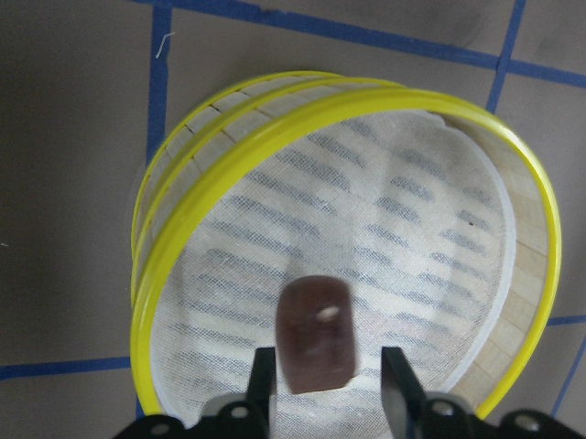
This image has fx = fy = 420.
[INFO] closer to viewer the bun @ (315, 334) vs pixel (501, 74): The bun @ (315, 334).
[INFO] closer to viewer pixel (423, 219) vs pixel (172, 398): Pixel (172, 398).
